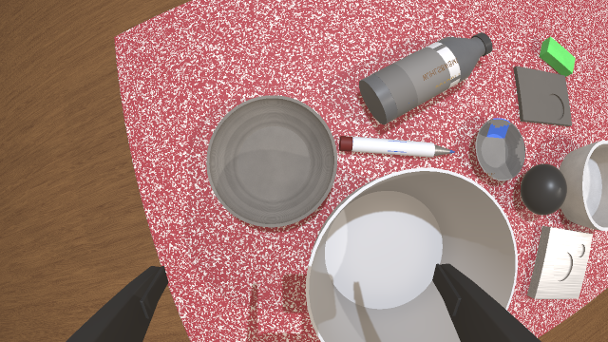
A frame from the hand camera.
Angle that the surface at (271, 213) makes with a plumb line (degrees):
46
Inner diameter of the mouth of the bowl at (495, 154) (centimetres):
7.7
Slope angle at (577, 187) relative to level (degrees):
88
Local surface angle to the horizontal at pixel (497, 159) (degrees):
0
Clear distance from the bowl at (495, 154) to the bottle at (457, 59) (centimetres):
5.9
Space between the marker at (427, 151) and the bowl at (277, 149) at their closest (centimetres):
1.6
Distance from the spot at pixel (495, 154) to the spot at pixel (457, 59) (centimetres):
13.6
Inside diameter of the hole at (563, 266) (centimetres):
4.4
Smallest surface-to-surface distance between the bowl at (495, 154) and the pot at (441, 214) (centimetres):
7.6
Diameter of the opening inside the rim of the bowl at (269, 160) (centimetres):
13.9
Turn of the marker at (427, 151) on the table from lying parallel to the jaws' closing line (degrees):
4
